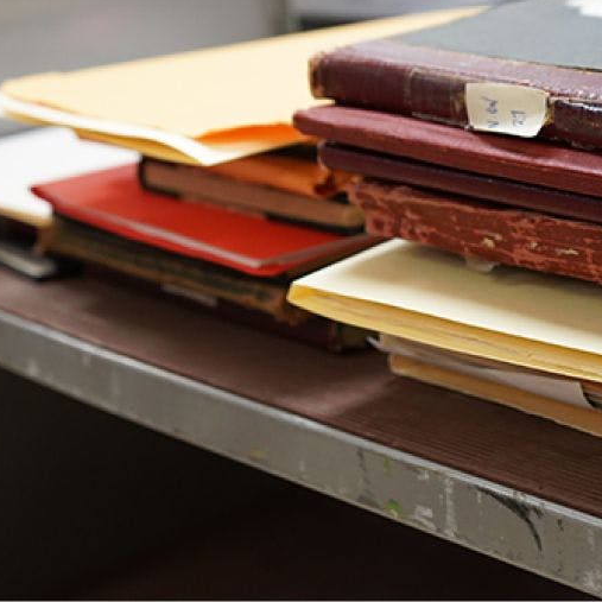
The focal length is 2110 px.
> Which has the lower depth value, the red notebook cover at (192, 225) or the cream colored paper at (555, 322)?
The cream colored paper.
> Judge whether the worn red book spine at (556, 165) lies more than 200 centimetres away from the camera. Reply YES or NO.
NO.
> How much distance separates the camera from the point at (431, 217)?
101.8 centimetres.
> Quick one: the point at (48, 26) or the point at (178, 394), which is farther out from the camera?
The point at (48, 26).
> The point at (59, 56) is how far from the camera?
157.6 centimetres.
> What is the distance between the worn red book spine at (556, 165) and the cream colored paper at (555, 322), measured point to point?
7.5 centimetres.
